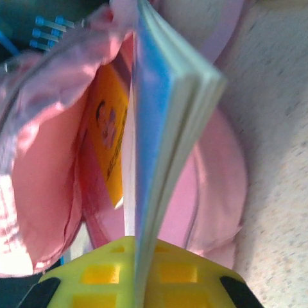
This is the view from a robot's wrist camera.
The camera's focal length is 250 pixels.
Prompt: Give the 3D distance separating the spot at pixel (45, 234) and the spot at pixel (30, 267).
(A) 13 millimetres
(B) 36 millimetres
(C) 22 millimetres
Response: (B) 36 millimetres

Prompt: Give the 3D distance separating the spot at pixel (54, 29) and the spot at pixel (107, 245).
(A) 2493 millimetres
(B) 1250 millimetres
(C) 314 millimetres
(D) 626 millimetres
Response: (D) 626 millimetres

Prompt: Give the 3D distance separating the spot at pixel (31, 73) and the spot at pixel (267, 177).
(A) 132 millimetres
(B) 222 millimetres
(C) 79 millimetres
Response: (B) 222 millimetres

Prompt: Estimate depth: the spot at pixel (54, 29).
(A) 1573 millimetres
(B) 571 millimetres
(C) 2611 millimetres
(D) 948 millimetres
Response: (B) 571 millimetres

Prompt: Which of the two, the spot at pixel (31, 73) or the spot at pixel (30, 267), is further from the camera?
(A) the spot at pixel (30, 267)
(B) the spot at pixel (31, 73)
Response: (A) the spot at pixel (30, 267)

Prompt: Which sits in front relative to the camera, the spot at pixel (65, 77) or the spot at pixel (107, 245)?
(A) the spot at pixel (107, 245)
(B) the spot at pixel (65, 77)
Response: (A) the spot at pixel (107, 245)

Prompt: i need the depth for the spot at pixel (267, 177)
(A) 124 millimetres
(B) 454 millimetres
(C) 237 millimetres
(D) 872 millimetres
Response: (C) 237 millimetres

